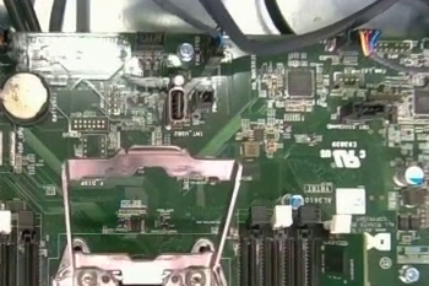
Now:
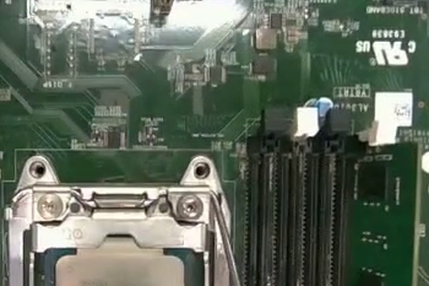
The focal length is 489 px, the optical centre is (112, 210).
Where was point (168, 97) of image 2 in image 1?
[177, 193]
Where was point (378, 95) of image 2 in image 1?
[338, 190]
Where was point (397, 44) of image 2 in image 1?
[351, 152]
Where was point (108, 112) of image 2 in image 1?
[131, 204]
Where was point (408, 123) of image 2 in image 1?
[362, 211]
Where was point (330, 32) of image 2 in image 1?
[300, 143]
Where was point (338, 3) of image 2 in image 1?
[306, 121]
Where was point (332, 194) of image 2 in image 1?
[305, 268]
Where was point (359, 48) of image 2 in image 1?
[323, 155]
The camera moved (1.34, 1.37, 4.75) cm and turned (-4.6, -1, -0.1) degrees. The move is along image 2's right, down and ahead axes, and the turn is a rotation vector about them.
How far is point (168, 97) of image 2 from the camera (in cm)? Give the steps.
Same point in image 1: (177, 193)
Lens distortion: small
Without the rotation = (177, 193) rotated by (4.6, 1, 0.1) degrees = (186, 154)
Disparity in y = 154 - 97 = 57 px
Pixels from centre = 154 - 210 = -56 px
Depth = (focal length * move down - pixels from centre * move ahead) / disparity = (489 * 1.37 - (-56) * 4.75) / 57 = (669.93 - (-266)) / 57 = 935.93 / 57 = 16.4 cm
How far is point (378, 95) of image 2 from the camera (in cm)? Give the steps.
Same point in image 1: (338, 190)
Lens distortion: small
Without the rotation = (338, 190) rotated by (4.6, 1, 0.1) degrees = (350, 151)
Disparity in y = 151 - 95 = 56 px
Pixels from centre = 151 - 210 = -59 px
Depth = (focal length * move down - pixels from centre * move ahead) / disparity = (489 * 1.37 - (-59) * 4.75) / 56 = (669.93 - (-280.25)) / 56 = 950.18 / 56 = 17.0 cm
